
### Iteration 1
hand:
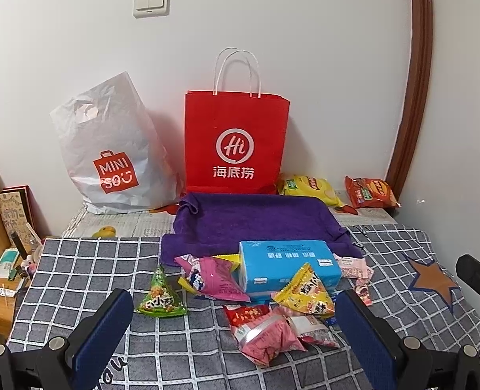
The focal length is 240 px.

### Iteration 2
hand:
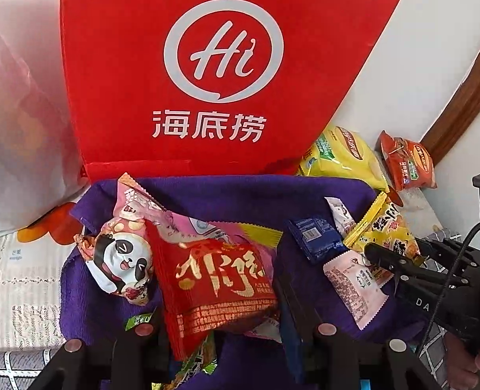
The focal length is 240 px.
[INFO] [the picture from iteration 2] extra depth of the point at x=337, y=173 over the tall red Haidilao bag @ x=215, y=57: 15.0cm
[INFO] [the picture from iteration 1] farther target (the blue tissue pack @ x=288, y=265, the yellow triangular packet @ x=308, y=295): the blue tissue pack
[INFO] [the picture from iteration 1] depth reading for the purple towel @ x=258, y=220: 54.9cm
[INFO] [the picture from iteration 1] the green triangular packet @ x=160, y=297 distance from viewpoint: 29.8cm
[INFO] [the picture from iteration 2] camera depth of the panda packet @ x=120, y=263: 13.8cm
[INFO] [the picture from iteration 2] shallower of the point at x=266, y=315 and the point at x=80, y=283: the point at x=266, y=315
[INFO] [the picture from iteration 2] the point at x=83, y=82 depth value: 13.0cm
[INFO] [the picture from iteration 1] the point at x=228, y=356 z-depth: 25.4cm
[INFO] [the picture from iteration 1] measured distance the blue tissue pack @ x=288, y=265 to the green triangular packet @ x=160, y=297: 19.0cm
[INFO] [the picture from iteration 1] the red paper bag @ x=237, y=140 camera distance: 54.1cm
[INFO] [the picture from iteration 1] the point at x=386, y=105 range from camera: 64.6cm
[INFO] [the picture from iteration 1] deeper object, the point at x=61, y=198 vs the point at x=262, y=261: the point at x=61, y=198
